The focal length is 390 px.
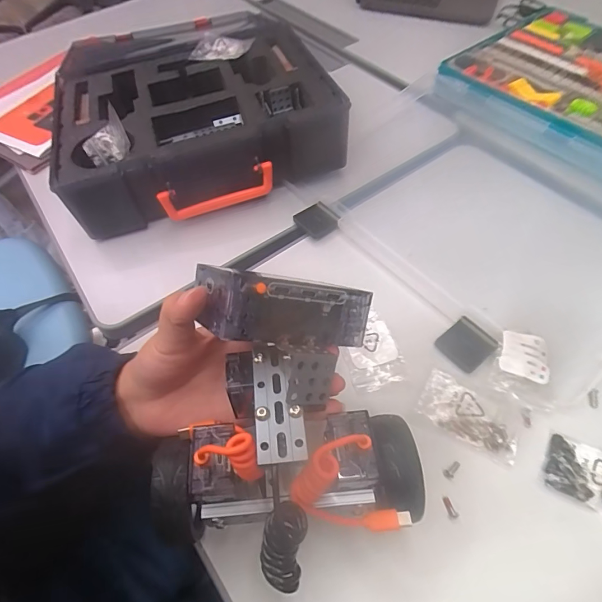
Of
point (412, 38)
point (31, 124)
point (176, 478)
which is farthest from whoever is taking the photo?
point (412, 38)

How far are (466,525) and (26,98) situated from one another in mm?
734

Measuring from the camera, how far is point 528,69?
0.523 metres

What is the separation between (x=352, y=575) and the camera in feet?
0.823

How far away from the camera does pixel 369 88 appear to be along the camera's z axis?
514 millimetres

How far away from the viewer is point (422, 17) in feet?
2.367

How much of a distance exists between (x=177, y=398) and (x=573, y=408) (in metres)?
0.298

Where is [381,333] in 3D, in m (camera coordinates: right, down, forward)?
(0.069, 0.028, 0.343)

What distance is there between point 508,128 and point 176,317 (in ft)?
1.506

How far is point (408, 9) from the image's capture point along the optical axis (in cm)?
73.4

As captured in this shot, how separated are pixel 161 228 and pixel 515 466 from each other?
0.389 meters

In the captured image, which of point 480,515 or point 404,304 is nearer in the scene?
point 480,515

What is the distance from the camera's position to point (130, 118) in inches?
16.63

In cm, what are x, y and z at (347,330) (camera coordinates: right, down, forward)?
(2.5, 1.7, 22.0)

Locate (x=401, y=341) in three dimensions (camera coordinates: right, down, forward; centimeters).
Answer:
(8.6, 3.6, 34.1)

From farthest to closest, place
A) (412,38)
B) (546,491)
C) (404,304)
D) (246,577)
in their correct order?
1. (412,38)
2. (404,304)
3. (546,491)
4. (246,577)

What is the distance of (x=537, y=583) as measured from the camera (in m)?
0.254

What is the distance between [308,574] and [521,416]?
196mm

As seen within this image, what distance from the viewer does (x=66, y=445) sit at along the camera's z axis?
0.837 feet

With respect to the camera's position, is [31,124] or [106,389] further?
[31,124]

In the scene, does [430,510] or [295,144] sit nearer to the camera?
[430,510]

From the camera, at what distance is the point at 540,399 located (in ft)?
1.019

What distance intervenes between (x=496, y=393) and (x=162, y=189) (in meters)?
0.350
